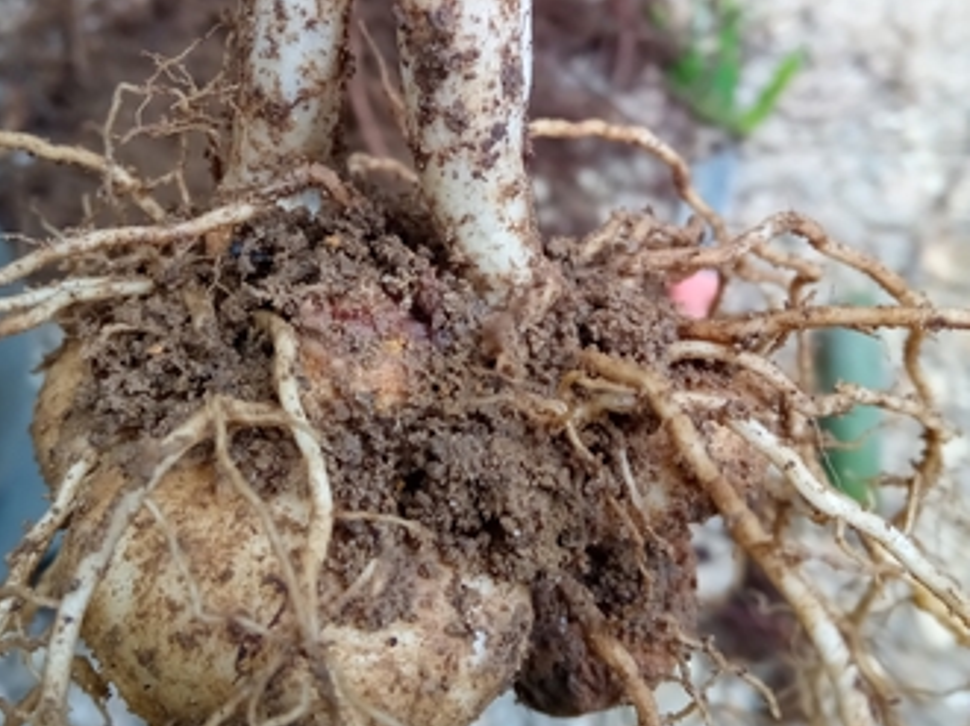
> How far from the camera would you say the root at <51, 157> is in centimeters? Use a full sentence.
The camera is separated from the root at <51, 157> by 27.2 centimetres.
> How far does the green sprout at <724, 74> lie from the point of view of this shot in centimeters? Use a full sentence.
The image puts the green sprout at <724, 74> at a depth of 49.3 centimetres.
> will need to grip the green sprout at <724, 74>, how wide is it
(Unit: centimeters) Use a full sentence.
The green sprout at <724, 74> measures 3.7 centimetres across.
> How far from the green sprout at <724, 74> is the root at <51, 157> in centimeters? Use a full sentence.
The distance from the root at <51, 157> to the green sprout at <724, 74> is 26.1 centimetres.
